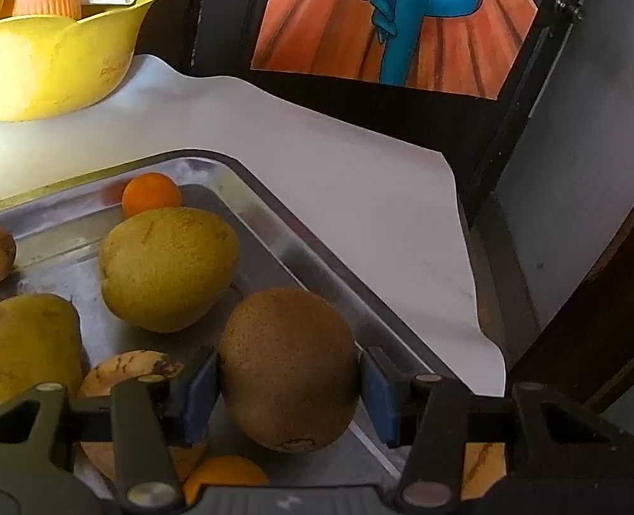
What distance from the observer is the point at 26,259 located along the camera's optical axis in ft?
0.69

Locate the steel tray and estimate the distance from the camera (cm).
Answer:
(266, 224), 26.6 cm

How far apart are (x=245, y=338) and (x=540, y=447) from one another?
8.9 centimetres

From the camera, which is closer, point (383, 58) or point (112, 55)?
point (112, 55)

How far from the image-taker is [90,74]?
0.941 feet

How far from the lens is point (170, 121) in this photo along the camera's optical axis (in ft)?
1.14

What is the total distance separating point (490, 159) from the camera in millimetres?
1125

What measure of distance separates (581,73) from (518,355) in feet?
2.57

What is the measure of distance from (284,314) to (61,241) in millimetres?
157

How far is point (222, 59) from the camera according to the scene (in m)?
0.66

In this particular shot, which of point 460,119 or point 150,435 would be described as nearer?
point 150,435

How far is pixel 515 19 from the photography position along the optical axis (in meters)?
0.82

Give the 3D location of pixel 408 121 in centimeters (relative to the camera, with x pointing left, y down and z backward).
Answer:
(-18.7, -27.5, -91.2)

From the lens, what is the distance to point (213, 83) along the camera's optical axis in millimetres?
412

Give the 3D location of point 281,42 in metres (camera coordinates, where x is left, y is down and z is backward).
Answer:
(0.052, -0.336, -0.678)

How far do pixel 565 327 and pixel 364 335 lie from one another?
0.82 metres

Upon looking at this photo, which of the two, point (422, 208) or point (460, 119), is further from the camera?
point (460, 119)

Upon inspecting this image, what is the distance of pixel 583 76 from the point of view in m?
1.07

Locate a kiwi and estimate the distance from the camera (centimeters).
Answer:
[289,366], 13.0 centimeters
